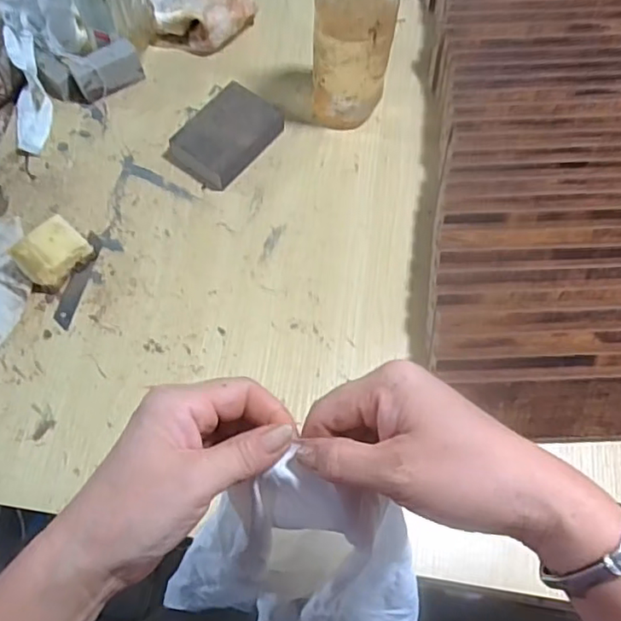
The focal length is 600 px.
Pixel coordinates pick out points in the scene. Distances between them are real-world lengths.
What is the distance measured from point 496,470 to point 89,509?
0.585 ft

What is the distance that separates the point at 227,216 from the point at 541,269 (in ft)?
0.946

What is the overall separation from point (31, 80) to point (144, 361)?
1.073 feet

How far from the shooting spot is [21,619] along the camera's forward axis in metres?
0.245

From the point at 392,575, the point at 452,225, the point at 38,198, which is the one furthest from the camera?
the point at 38,198

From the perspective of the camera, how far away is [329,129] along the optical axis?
649 millimetres

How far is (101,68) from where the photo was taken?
61.9 centimetres

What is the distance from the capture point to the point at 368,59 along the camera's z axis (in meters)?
0.565

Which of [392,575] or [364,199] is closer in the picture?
[392,575]

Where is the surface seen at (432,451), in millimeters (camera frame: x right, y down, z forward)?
(51, 60, 254)

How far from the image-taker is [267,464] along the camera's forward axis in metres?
0.289

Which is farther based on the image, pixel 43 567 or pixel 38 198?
pixel 38 198

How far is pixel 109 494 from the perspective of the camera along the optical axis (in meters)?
0.257

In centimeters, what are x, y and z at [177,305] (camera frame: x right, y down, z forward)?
(-12.2, -0.3, 54.7)

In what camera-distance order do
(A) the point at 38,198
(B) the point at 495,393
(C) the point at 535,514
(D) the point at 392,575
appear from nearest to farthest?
(C) the point at 535,514 → (D) the point at 392,575 → (B) the point at 495,393 → (A) the point at 38,198

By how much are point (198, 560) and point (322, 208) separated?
0.346m

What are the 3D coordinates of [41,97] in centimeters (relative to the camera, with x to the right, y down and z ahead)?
(-27.6, -21.6, 62.1)

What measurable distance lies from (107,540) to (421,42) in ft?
2.096

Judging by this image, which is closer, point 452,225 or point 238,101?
point 452,225

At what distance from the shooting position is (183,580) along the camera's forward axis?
1.533 ft

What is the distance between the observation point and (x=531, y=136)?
0.577 meters

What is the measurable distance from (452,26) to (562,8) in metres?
0.112

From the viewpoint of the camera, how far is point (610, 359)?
48.7 cm
